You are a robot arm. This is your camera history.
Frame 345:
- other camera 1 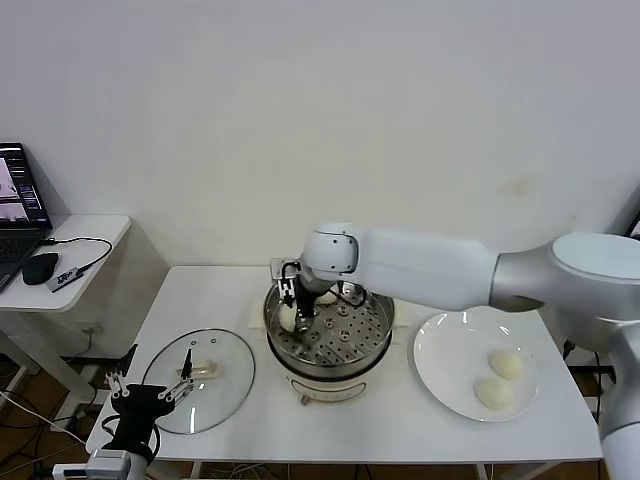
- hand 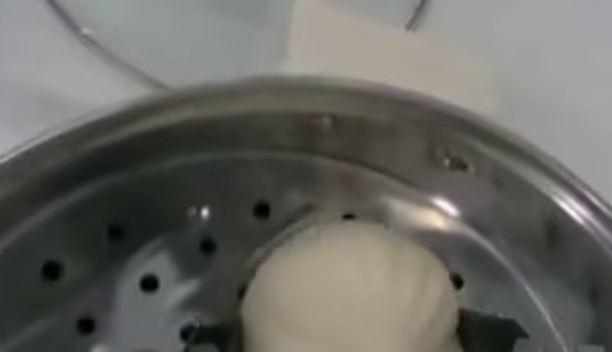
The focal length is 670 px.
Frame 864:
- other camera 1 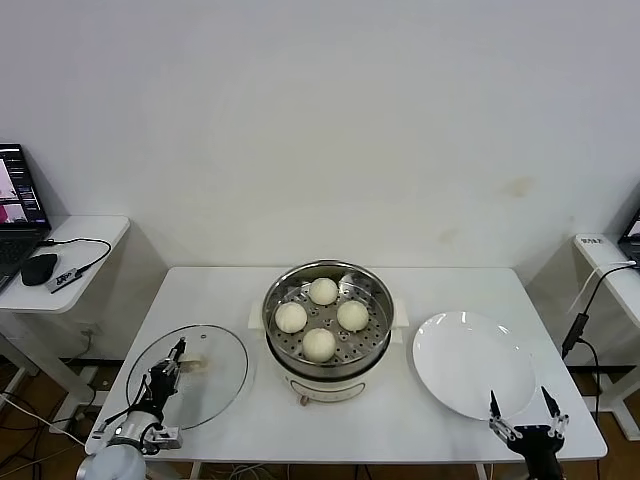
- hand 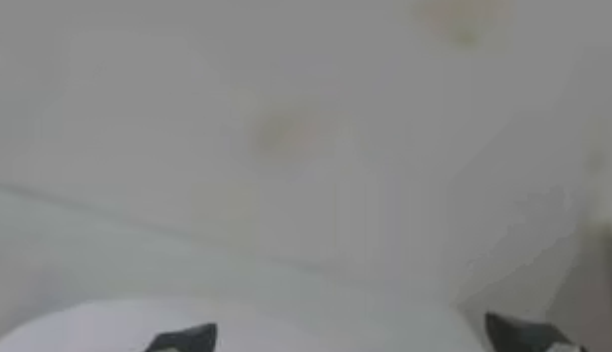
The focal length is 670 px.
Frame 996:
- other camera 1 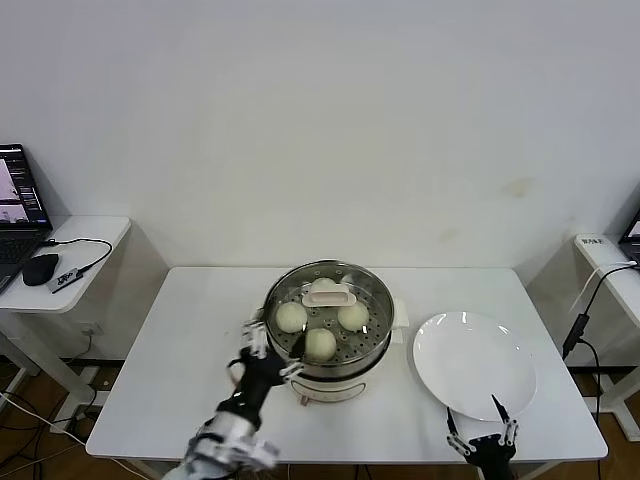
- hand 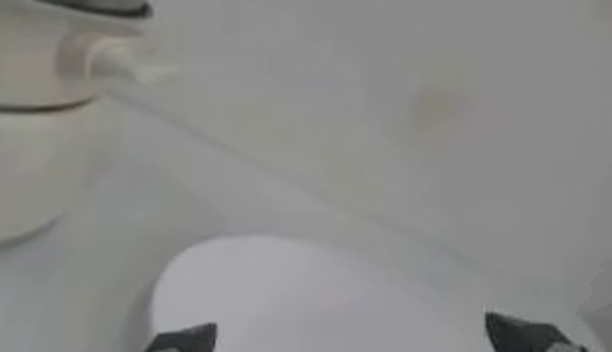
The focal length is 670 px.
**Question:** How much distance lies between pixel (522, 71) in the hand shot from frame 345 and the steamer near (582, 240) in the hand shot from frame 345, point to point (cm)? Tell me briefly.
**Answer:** Roughly 25.3 cm.

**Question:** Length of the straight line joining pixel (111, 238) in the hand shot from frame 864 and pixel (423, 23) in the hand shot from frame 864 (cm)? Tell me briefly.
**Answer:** roughly 39.9 cm

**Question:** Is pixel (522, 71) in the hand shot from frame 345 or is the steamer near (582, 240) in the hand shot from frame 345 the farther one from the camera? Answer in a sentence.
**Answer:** Pixel (522, 71) in the hand shot from frame 345 sits farther back.

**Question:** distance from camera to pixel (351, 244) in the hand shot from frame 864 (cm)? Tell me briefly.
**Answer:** 77.8 cm.

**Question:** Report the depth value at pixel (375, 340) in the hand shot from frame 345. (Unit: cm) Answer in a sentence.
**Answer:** Pixel (375, 340) in the hand shot from frame 345 sits about 21.9 cm away.

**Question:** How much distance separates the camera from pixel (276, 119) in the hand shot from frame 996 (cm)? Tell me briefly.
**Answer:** 74.2 cm.

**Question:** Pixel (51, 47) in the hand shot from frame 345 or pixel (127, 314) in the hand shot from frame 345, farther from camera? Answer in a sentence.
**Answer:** That would be pixel (51, 47) in the hand shot from frame 345.

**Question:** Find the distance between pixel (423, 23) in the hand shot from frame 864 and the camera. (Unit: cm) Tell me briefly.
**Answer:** 71.7 cm.

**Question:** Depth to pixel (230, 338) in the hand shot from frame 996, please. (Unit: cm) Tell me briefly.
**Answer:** Looks like 38.8 cm.

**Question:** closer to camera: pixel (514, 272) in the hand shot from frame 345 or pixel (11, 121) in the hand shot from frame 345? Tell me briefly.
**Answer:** Pixel (514, 272) in the hand shot from frame 345, I think.

